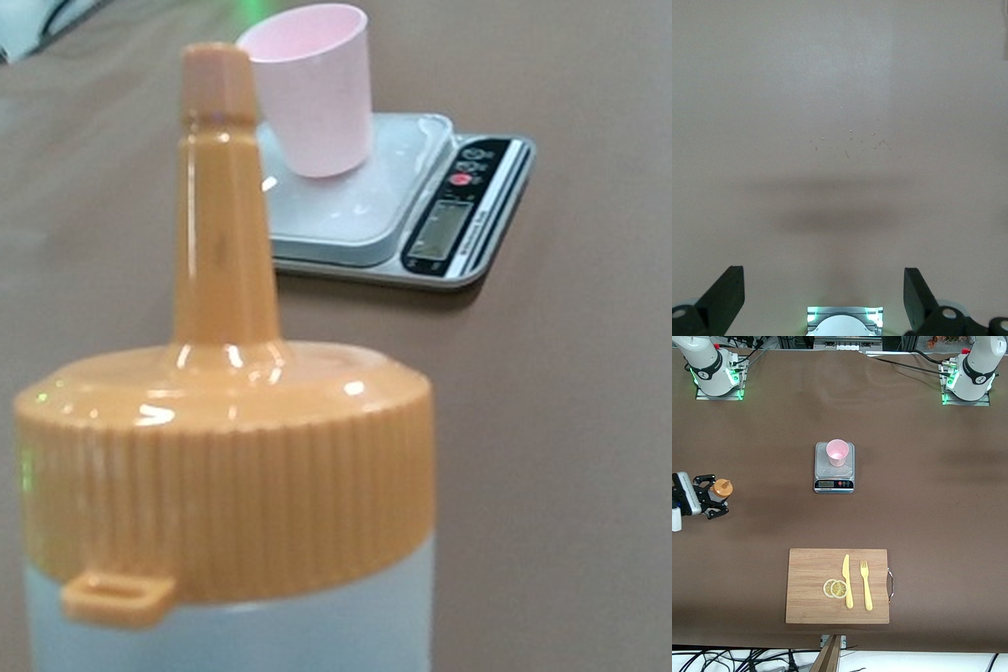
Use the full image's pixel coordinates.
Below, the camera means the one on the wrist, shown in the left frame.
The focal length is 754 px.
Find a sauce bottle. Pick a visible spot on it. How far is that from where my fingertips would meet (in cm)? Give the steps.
Where the fingertips would meet: at (274, 644), depth ≈ 16.4 cm
Sauce bottle: at (224, 579), depth ≈ 7.7 cm
Ahead = object depth - fingertip depth = 7.7 - 16.4 = -8.7 cm
Right of the fingertips ≈ 0.1 cm
Down from the fingertips ≈ -3.8 cm
Distance = √(ahead² + right² + down²) = √((-8.7)² + 0.1² + (-3.8)²) = 9.5 cm
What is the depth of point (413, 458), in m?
0.092
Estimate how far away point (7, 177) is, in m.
0.669
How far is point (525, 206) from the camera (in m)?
0.471
